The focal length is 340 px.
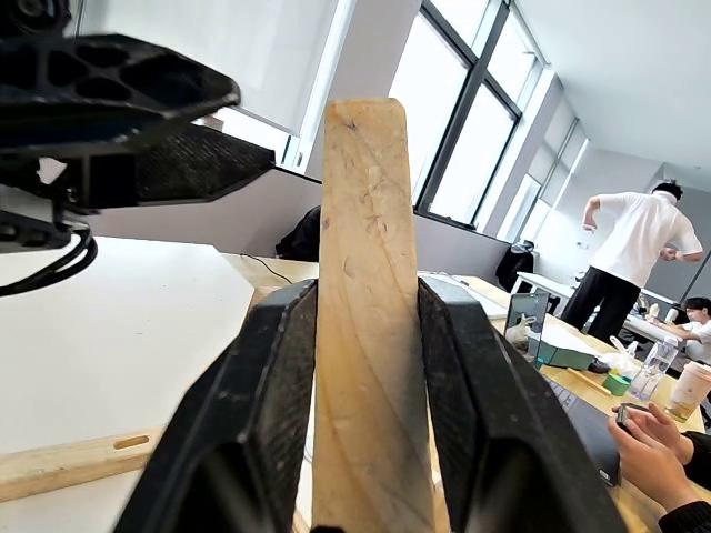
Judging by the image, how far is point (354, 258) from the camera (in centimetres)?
9.5

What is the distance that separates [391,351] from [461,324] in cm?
2.6

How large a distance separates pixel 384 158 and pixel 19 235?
0.433ft

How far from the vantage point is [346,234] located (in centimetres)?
9.8

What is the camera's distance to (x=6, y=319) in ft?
1.52

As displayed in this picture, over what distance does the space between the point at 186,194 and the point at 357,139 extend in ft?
0.24

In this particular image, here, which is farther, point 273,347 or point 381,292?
point 381,292

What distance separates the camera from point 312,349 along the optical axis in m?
0.08

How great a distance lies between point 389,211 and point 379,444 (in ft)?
0.21

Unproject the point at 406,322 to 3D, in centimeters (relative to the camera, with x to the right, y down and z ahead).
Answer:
(1.2, 1.2, 9.1)

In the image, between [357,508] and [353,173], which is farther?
[353,173]

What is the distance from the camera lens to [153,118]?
8.1 centimetres

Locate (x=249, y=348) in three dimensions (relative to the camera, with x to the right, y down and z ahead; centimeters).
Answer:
(-2.1, 1.3, 6.3)

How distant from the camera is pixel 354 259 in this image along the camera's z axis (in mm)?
95

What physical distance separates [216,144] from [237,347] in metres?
0.10

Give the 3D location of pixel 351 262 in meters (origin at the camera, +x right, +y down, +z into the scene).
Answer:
(-0.003, -0.005, 0.095)

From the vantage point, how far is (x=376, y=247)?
0.10m

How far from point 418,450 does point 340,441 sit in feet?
0.06

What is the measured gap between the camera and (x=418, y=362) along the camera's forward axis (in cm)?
8.8

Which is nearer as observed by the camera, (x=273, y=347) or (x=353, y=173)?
(x=273, y=347)

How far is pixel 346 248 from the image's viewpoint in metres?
0.10
